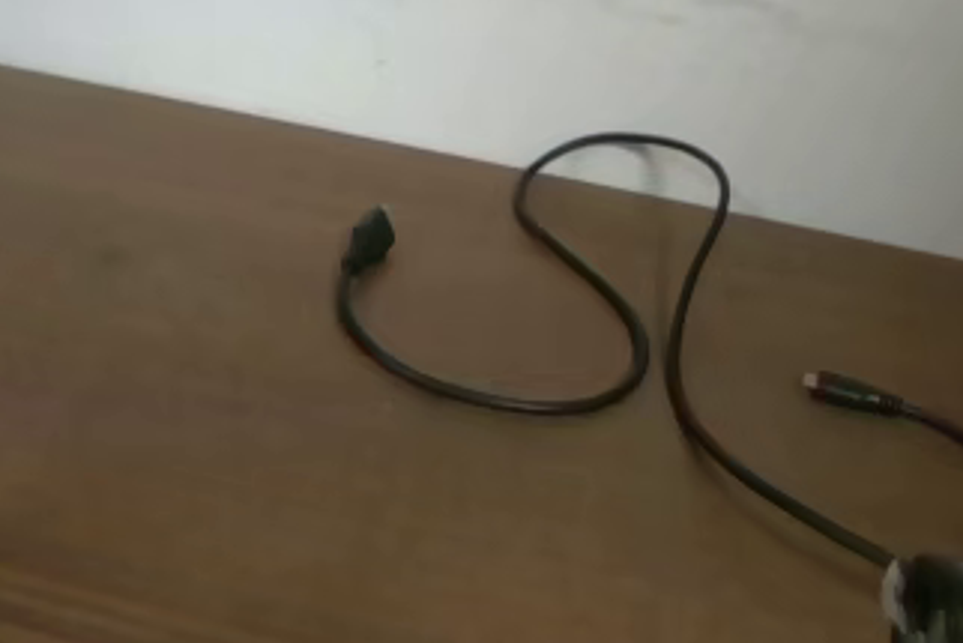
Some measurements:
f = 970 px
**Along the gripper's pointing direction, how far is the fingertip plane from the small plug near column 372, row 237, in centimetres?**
38.1 cm

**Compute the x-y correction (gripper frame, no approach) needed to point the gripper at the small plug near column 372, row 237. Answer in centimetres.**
Left by 3.4 cm; down by 13.6 cm

